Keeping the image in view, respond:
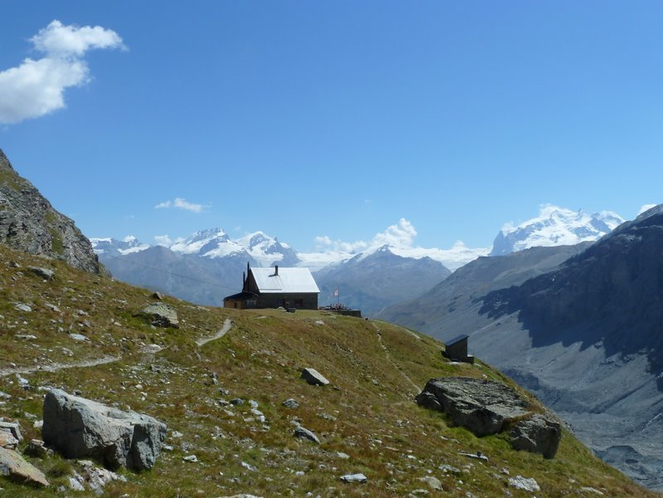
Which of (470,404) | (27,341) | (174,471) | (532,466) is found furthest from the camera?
(470,404)

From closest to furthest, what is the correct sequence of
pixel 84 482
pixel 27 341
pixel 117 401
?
pixel 84 482, pixel 117 401, pixel 27 341

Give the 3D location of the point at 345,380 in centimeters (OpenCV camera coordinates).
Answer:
(123, 1180, 4772)

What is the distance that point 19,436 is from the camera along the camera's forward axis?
14.3 meters

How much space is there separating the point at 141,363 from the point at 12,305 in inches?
324

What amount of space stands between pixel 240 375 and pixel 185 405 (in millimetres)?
10288

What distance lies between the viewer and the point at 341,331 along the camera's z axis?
75.8 metres

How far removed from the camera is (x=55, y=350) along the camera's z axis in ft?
87.1

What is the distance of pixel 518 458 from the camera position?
33938 millimetres

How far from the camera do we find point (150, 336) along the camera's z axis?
119ft

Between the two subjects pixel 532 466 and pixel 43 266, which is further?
pixel 43 266

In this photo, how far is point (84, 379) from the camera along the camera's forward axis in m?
23.0

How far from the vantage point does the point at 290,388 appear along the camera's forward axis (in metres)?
34.5

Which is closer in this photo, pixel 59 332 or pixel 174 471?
pixel 174 471

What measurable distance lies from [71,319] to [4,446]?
20662 millimetres

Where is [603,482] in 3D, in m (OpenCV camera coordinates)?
(16.58, 14.20, 32.34)

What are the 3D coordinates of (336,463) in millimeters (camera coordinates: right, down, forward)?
(179, 8406, 20844)

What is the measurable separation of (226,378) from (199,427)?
1113 centimetres

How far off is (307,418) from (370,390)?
77.0 feet

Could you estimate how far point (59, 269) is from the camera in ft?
144

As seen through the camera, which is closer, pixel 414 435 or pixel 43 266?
pixel 414 435

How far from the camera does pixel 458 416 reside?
133 ft

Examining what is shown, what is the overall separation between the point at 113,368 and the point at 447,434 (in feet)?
72.2
